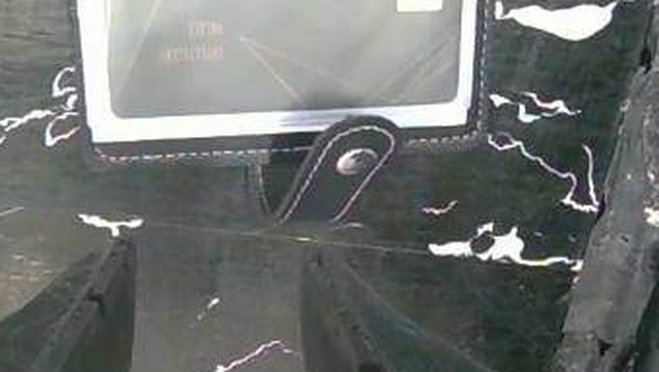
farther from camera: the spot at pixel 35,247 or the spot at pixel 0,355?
The spot at pixel 35,247, by depth.
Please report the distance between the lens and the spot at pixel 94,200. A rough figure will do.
Roughly 0.22 m from the viewpoint.
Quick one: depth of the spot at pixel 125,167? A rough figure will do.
The camera is 0.21 m from the spot at pixel 125,167.
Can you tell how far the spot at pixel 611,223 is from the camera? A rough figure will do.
Looks like 0.26 m.
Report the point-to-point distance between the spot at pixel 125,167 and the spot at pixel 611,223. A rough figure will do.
Approximately 0.14 m.
